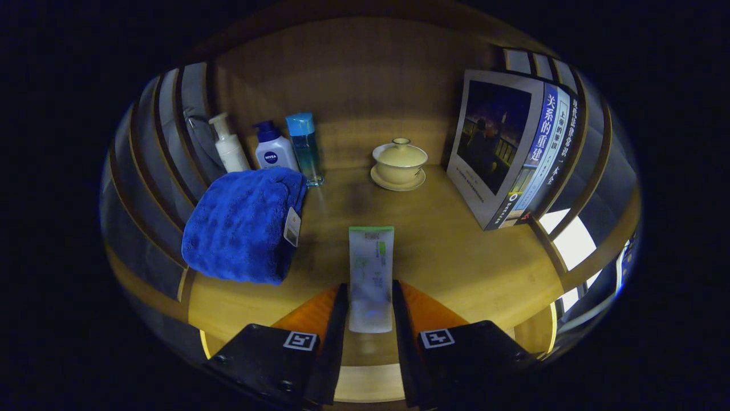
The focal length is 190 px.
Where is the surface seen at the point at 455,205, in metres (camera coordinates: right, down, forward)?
(0.143, -0.016, 0.292)

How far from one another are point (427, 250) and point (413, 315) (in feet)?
0.477

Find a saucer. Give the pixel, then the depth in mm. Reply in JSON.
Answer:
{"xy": [398, 186], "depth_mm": 304}

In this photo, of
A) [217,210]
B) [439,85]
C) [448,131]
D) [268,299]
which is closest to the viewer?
[268,299]

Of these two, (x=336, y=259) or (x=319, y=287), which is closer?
(x=319, y=287)

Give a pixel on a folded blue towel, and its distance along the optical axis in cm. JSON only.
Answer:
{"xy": [242, 225], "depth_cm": 18.7}

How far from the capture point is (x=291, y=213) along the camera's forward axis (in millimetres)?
235

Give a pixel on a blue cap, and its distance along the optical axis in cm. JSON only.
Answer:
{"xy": [266, 132], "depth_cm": 24.3}

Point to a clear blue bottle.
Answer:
(305, 145)

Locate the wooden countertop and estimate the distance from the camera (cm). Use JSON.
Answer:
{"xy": [456, 251], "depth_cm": 22.6}

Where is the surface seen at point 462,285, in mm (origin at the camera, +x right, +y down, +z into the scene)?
(111, 99, 189)

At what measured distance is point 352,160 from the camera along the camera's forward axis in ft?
1.205

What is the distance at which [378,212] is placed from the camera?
0.283 m

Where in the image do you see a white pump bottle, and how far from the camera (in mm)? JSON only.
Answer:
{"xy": [229, 149], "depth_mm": 247}

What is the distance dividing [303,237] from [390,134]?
262 mm

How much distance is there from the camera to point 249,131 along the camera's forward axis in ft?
0.899

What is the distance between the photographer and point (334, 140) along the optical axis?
32.5cm

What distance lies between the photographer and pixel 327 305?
0.109 metres

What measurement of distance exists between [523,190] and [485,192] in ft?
0.210

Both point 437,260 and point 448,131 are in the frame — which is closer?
point 437,260

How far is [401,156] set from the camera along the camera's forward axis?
270 mm

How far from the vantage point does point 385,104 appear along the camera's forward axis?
27.6cm

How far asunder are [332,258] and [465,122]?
1.047 feet
